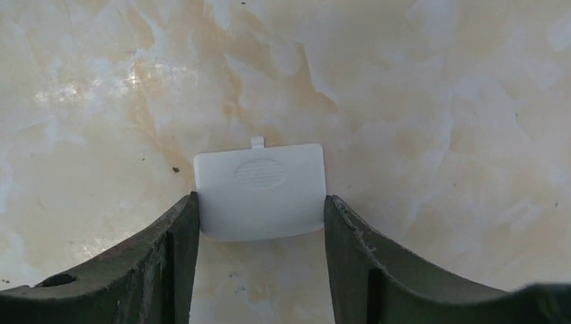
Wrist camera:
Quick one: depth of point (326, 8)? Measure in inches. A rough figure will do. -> 6
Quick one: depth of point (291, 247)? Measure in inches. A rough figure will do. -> 6
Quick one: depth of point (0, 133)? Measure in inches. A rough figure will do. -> 5
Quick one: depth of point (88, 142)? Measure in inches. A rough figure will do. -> 6
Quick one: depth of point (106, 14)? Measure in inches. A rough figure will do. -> 5
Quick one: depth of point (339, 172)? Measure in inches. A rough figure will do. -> 6
